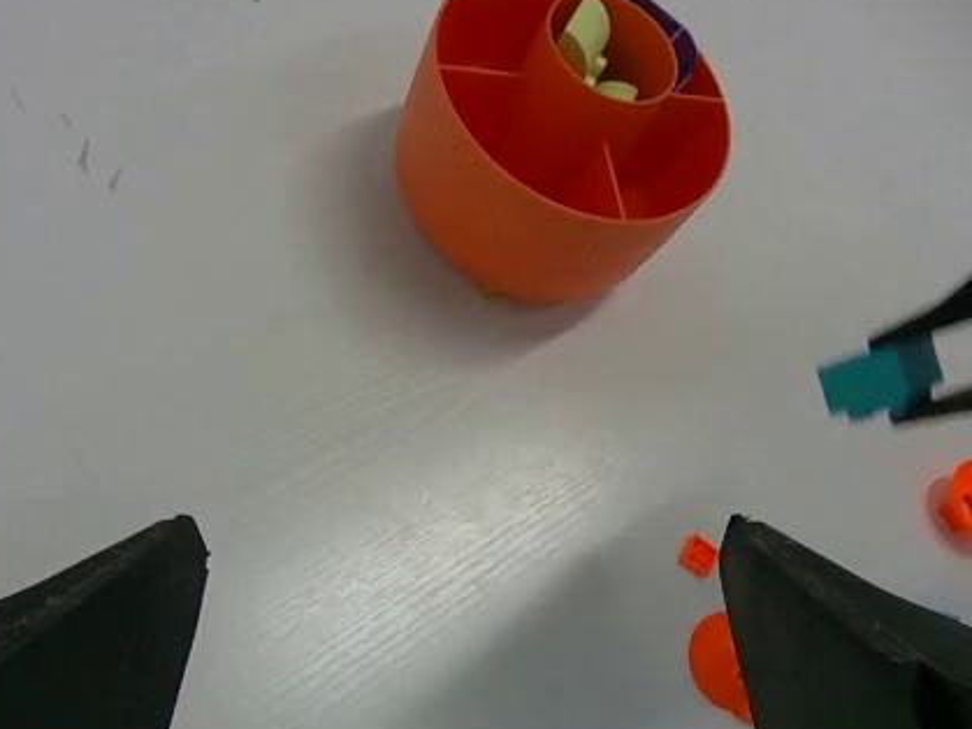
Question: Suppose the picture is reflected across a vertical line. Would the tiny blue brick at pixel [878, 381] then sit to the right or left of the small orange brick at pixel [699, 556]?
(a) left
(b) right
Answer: (a)

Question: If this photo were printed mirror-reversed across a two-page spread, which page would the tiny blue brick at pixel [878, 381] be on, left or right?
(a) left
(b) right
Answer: (a)

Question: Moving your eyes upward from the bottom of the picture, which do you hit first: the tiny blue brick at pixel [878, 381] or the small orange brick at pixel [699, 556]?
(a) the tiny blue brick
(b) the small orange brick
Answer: (b)

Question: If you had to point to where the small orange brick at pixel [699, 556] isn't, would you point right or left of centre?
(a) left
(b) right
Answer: (a)

